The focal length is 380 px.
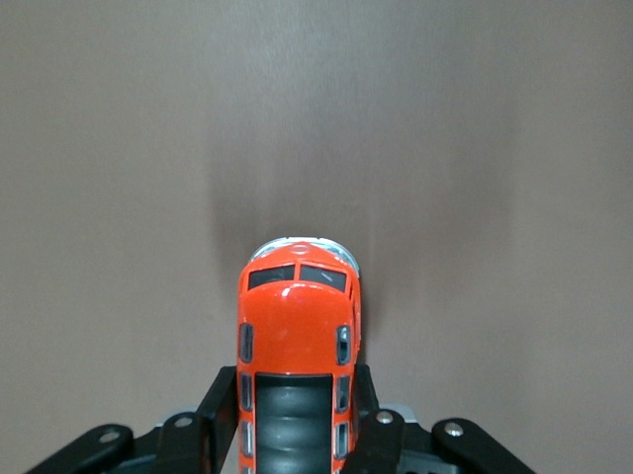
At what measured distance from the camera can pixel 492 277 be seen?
0.175 meters

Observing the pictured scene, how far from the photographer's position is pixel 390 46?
6.61 inches

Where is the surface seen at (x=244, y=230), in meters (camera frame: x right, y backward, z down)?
(-0.035, -0.179, -0.005)

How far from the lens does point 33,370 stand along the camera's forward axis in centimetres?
19.2

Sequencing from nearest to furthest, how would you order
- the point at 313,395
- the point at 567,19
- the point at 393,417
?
1. the point at 393,417
2. the point at 313,395
3. the point at 567,19

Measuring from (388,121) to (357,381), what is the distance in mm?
111

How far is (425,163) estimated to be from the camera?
17.2 centimetres

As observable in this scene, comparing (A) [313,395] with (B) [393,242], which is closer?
(A) [313,395]

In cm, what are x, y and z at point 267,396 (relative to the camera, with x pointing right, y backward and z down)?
(-1.8, -13.6, 5.5)

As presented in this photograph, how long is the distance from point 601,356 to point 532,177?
0.295ft

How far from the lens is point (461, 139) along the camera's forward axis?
0.170 metres

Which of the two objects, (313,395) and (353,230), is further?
(353,230)

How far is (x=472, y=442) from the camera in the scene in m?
0.101

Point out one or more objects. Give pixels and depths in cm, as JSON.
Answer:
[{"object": "bus", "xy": [296, 316], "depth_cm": 13.5}]

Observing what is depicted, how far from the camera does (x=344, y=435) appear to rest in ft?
0.454

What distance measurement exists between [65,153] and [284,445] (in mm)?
164

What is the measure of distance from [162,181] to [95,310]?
0.073 meters

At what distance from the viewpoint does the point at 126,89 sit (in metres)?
0.176
